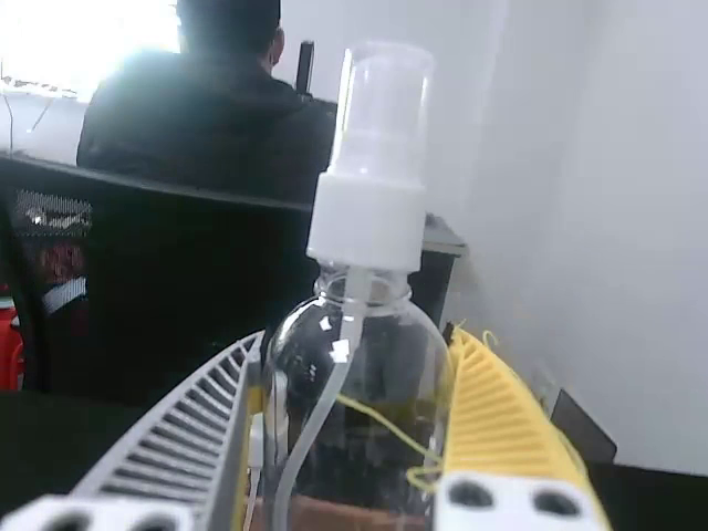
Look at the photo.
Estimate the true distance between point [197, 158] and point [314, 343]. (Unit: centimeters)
63.6 cm
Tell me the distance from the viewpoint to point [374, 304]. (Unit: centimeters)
11.5 cm
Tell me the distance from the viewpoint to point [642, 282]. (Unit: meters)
0.949 m
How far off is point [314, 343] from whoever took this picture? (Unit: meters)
0.116 m
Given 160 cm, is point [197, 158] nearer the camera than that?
yes
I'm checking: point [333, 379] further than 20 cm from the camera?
no
